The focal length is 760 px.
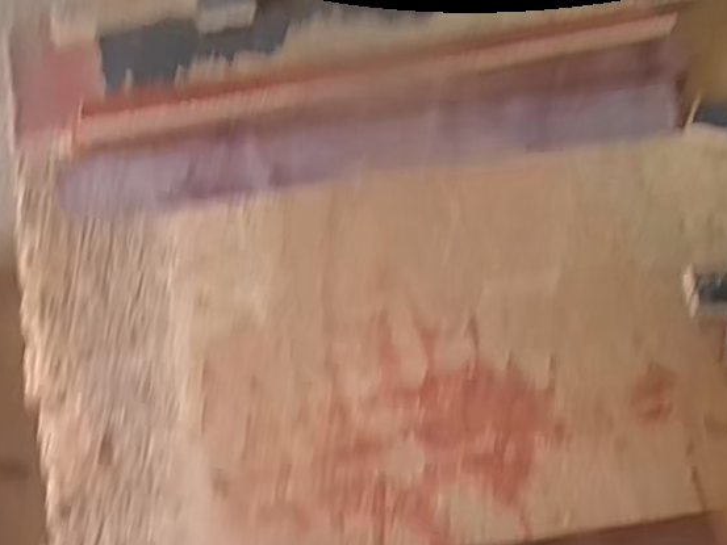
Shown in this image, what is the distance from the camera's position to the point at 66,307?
594 millimetres

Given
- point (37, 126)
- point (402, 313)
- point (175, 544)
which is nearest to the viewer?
point (175, 544)

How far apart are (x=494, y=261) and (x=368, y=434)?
162 mm

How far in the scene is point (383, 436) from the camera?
0.55 m

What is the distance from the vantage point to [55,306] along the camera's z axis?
0.59 m

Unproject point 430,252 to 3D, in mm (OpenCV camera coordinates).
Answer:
(52, -15, 590)

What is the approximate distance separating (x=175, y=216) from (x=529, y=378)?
0.30 meters

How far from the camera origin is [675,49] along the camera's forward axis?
0.64 metres

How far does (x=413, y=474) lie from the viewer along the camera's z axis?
53.7cm

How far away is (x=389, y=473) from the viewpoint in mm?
537

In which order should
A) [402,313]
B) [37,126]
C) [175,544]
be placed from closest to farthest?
[175,544] < [402,313] < [37,126]

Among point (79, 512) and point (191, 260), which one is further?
point (191, 260)

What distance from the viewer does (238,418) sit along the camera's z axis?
0.55 m

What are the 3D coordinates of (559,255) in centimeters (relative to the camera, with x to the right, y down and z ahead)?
(15.3, -1.3, 58.8)

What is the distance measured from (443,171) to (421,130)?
39mm

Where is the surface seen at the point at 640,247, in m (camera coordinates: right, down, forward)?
(0.219, -0.020, 0.594)

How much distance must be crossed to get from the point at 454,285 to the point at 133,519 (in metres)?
0.28

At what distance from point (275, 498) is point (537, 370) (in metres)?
0.21

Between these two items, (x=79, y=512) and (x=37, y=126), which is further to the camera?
(x=37, y=126)

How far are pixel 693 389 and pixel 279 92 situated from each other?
0.40m

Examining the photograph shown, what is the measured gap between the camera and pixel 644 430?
1.798 ft

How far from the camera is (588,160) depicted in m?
0.62
